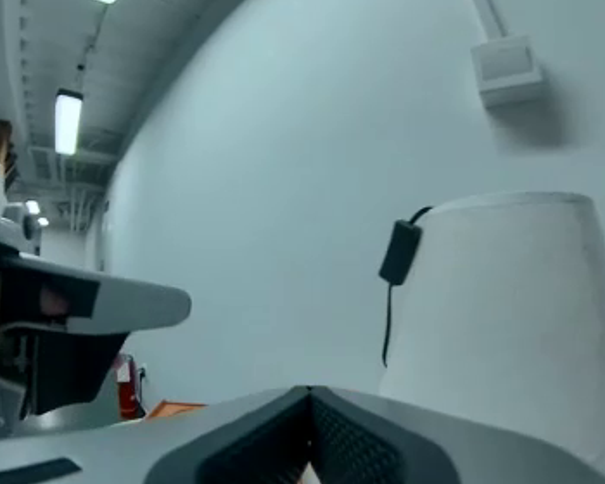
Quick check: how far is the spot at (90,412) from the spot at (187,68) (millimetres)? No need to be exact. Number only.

2346

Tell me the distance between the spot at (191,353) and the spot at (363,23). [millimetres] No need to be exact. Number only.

1106

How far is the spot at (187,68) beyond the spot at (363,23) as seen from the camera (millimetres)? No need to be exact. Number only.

744

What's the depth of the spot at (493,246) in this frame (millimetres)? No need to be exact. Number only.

137

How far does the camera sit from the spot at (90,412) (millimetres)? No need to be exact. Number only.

1370

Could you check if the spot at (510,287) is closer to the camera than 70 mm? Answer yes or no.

no

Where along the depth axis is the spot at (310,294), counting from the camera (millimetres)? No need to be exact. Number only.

506

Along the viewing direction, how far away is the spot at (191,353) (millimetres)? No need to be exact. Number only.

873

